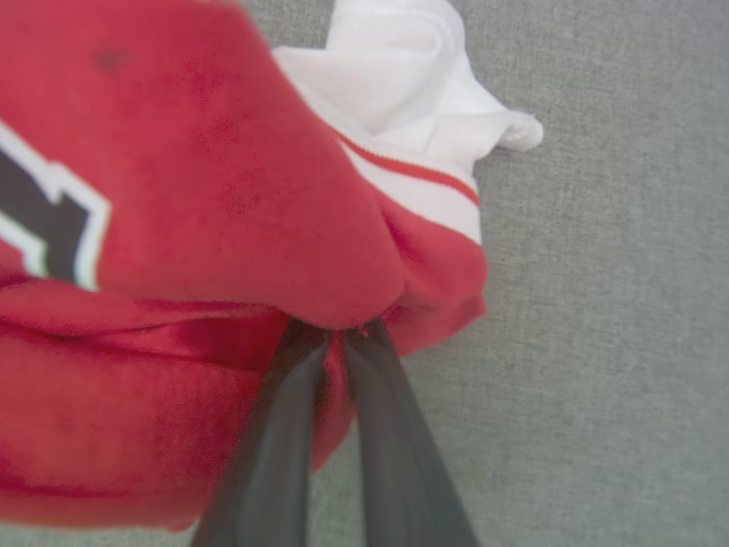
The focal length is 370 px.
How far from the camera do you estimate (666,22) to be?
144 mm

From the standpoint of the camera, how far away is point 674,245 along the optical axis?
133 mm

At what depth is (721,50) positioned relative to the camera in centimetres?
14.4

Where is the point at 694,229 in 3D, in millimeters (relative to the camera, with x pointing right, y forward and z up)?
(120, 134, 16)

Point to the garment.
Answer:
(208, 191)

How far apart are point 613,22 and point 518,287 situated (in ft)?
0.38

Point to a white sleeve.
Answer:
[413,84]

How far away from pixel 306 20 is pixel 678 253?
6.35 inches

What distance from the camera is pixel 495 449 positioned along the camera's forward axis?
126 mm

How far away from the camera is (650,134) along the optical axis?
0.451ft

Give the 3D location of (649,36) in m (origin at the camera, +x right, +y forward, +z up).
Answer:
(0.114, 0.143, 0.094)

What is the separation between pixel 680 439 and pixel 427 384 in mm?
90

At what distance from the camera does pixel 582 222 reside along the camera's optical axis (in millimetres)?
132

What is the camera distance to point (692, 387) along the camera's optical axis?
0.13 m

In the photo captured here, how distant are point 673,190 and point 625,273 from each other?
0.04 meters

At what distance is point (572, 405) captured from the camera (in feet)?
0.42
